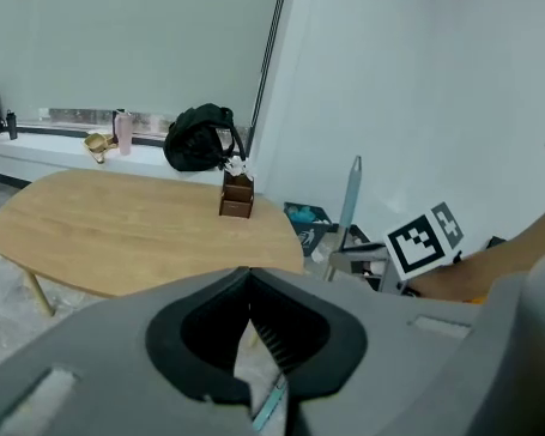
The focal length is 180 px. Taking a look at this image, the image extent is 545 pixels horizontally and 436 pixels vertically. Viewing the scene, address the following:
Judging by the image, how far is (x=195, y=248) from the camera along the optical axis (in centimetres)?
43.1

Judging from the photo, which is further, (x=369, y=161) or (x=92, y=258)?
(x=369, y=161)

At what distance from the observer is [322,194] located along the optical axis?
1.215 m

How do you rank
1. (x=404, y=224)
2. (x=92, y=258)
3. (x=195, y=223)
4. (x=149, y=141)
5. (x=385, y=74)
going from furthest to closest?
1. (x=149, y=141)
2. (x=385, y=74)
3. (x=195, y=223)
4. (x=92, y=258)
5. (x=404, y=224)

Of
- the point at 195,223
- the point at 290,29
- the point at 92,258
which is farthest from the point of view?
the point at 290,29

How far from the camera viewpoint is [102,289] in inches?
10.26

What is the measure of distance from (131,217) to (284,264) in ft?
1.462

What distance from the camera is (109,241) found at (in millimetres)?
343

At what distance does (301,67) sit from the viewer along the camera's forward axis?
71.0cm

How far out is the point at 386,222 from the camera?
4.262 ft

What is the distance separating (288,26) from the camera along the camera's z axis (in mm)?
563

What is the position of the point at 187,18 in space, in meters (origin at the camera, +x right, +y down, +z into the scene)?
(-0.429, -1.066, 0.538)

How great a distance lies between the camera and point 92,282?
0.850ft

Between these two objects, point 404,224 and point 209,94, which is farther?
point 209,94

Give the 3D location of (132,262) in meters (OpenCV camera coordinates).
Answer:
(-0.301, 0.113, 0.332)

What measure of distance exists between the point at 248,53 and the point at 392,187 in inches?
52.21

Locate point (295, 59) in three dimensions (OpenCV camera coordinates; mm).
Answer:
(138, -752, 671)

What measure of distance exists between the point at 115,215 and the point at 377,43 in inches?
57.90

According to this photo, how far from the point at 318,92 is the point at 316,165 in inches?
16.74

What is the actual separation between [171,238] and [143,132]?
107.6cm

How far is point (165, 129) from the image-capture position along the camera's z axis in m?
1.010

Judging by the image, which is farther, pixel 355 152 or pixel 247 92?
pixel 355 152

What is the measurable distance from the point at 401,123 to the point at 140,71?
1.708 meters
